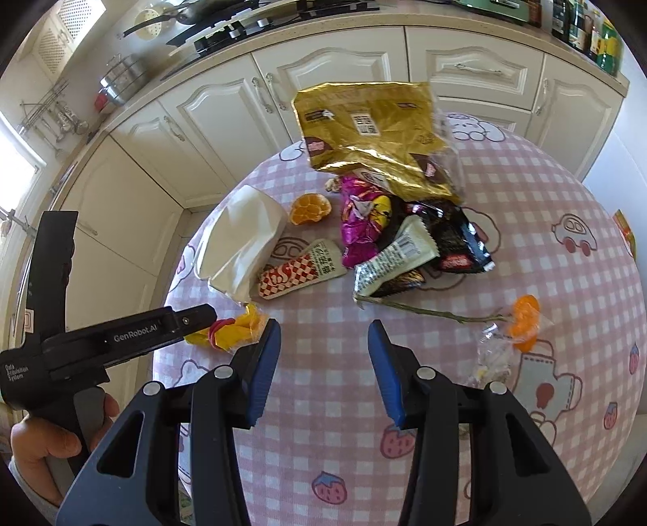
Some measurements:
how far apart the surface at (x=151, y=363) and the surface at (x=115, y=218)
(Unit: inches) Just about 29.8 inches.
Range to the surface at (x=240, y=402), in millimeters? Looks like 68 millimeters.
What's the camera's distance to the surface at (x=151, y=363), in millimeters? It's 1012 millimeters away.
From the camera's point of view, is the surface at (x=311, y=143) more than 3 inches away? yep
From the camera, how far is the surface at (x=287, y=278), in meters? The depth is 0.200 meters.
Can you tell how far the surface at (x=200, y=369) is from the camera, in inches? About 7.7 inches from the camera.
